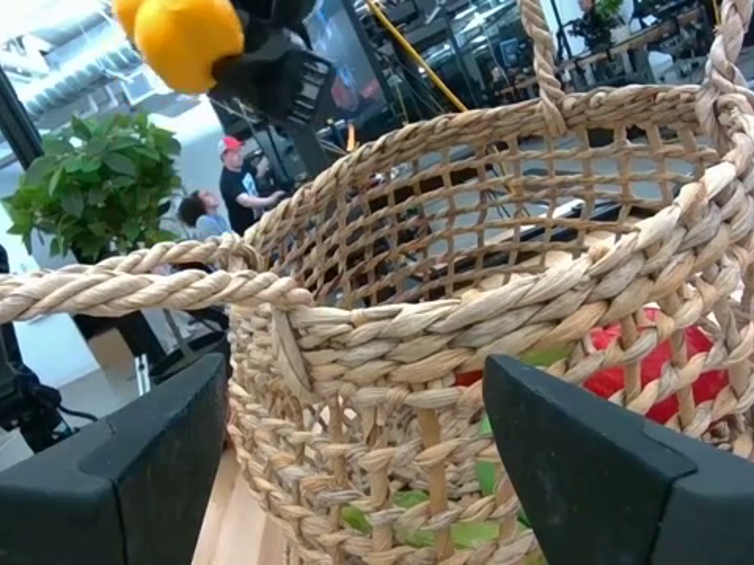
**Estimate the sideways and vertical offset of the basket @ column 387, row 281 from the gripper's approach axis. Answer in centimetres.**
Right: 4.8cm, then down: 9.2cm

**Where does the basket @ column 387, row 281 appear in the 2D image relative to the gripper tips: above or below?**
Above

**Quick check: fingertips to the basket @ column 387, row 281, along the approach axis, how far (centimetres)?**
30.6cm

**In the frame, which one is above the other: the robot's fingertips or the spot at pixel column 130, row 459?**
The robot's fingertips

